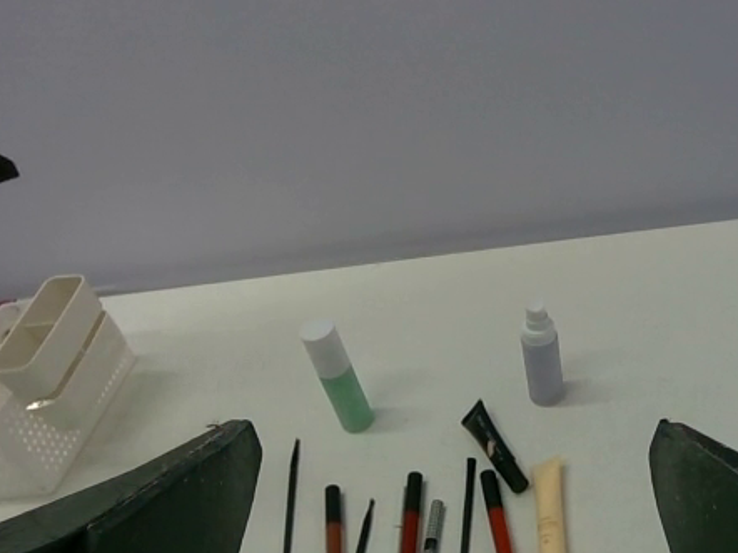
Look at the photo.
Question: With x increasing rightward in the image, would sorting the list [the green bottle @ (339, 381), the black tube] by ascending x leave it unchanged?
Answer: yes

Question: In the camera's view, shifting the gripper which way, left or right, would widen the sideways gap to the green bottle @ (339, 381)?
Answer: right

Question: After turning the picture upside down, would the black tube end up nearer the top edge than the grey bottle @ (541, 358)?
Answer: yes

